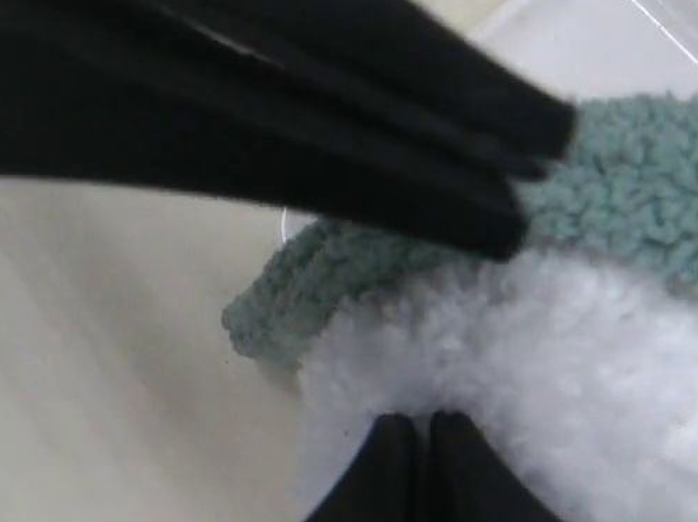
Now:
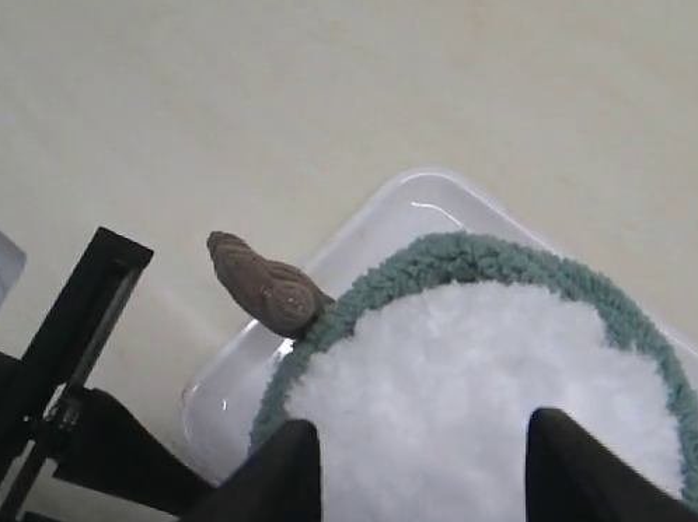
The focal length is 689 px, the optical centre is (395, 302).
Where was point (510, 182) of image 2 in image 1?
out of view
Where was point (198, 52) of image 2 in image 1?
out of view
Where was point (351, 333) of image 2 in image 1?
moved
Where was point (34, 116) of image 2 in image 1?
out of view
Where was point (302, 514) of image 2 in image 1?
on the gripper
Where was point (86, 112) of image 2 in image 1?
out of view
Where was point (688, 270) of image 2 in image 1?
out of view
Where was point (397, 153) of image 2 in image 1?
out of view
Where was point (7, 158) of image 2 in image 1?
out of view
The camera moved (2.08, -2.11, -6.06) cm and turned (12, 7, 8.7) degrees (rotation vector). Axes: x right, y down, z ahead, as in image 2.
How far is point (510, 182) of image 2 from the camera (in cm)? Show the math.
Same point in image 1: out of view, so can't triangulate
Depth: about 39.1 cm
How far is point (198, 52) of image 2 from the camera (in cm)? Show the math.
Same point in image 1: out of view, so can't triangulate
Depth: about 43.6 cm
